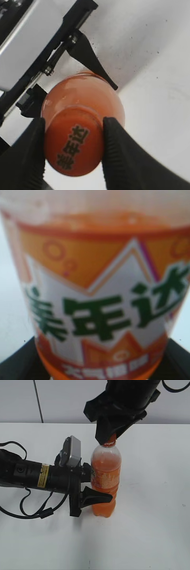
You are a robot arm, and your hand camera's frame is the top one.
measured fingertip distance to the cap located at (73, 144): 0.014 metres.
